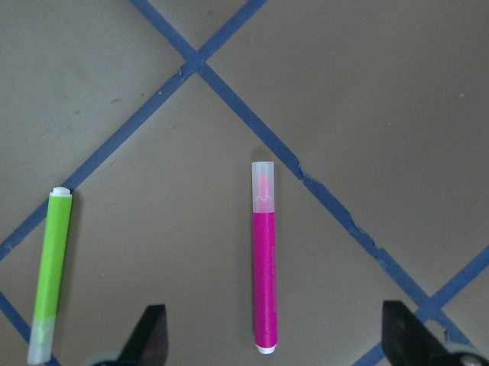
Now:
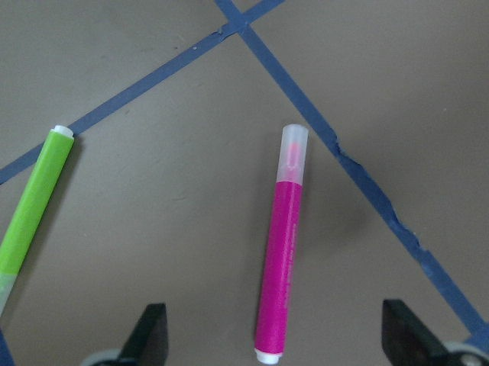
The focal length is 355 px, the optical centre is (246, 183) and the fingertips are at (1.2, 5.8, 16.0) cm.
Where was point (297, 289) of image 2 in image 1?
[282, 293]
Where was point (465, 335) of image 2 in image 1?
[415, 308]
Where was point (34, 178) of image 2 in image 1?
[49, 239]
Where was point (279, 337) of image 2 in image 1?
[272, 334]
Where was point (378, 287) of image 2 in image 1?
[346, 282]
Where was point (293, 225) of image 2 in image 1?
[271, 246]
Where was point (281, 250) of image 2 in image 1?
[265, 269]
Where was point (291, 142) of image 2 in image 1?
[260, 177]
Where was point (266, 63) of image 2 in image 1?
[227, 99]
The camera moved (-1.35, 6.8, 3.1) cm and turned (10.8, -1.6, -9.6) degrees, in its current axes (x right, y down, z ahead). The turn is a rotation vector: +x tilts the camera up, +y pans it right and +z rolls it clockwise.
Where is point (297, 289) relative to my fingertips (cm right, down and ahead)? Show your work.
Same point in image 1: (282, 293)
Lens distortion: small
With the camera's turn undone = (282, 293) rotated by (-10.8, 1.6, 9.6) degrees = (269, 378)
Disparity in y = 378 - 289 = 89 px
Pixels from centre = 378 - 183 = 195 px
Depth = (focal length × move down - pixels from centre × move ahead) / disparity = (355 × 6.8 - 195 × 3.1) / 89 = (2414 - 604.5) / 89 = 1809.5 / 89 = 20.3 cm
Right of the camera = (x - centre x) × depth / focal length = (297 - 246) × 20.3 / 355 = 2.9 cm
Down from the camera = (y - centre y) × depth / focal length = (289 - 183) × 20.3 / 355 = 6.1 cm
From the fingertips = (right, down, depth) - fingertips = (2.9, 6.1, 20.3) - (1.2, 5.8, 16.0) = (1.7, 0.3, 4.3) cm
Between the fingers? no
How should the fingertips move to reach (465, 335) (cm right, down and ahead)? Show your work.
Same point in image 1: (415, 308)
Lens distortion: small
With the camera's turn undone = (415, 308) rotated by (-10.8, 1.6, 9.6) degrees = (413, 424)
Disparity in y = 424 - 335 = 89 px
Pixels from centre = 424 - 183 = 241 px
Depth = (focal length × move down - pixels from centre × move ahead) / disparity = (355 × 6.8 - 241 × 3.1) / 89 = (2414 - 747.1) / 89 = 1666.9 / 89 = 18.7 cm
Right of the camera = (x - centre x) × depth / focal length = (465 - 246) × 18.7 / 355 = 11.5 cm
Down from the camera = (y - centre y) × depth / focal length = (335 - 183) × 18.7 / 355 = 8.0 cm
From the fingertips = (right, down, depth) - fingertips = (11.5, 8.0, 18.7) - (1.2, 5.8, 16.0) = (10.3, 2.2, 2.7) cm
Between the fingers? no
